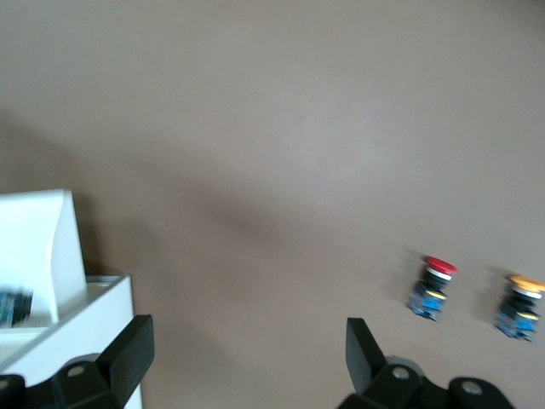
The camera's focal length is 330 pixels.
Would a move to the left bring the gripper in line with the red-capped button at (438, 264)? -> No.
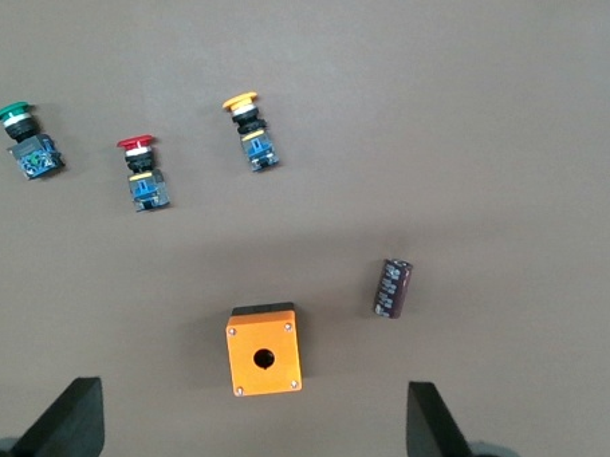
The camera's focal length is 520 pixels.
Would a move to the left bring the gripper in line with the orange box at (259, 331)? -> Yes.
